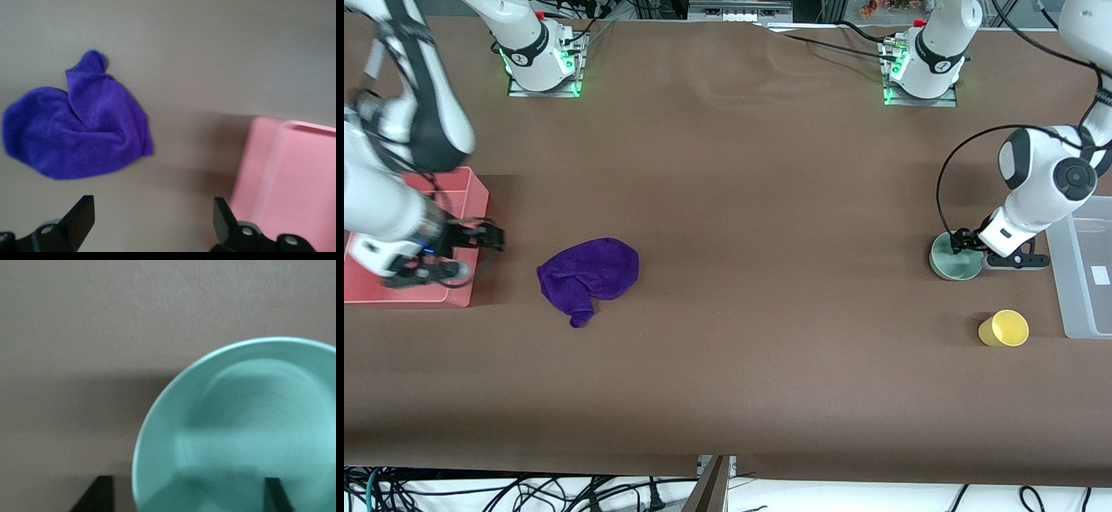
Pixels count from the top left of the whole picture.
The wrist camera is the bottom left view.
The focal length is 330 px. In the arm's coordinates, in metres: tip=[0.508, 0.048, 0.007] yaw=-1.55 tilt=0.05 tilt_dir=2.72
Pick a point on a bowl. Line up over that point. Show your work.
Bowl: pixel (279, 438)
Where the gripper would land: (189, 488)
Error right in the image ≈ 0.046 m
Error up in the image ≈ 0.023 m
Image right, in the arm's axes = (cos(yaw), sin(yaw)) = (cos(-1.55), sin(-1.55)) = (0.021, -1.000)
Image up, in the arm's axes = (-sin(yaw), cos(yaw)) = (1.000, 0.021)
Move = error right × image right + error up × image up = 0.046 × (0.021, -1.000) + 0.023 × (1.000, 0.021) = (0.024, -0.046) m
Goal = tip + move = (0.508, 0.048) + (0.024, -0.046) = (0.532, 0.002) m
Length of the move = √(0.024² + (-0.046)²) = 0.052 m
Lined up before moving (within 0.02 m)? 0.052 ≥ 0.02, so no
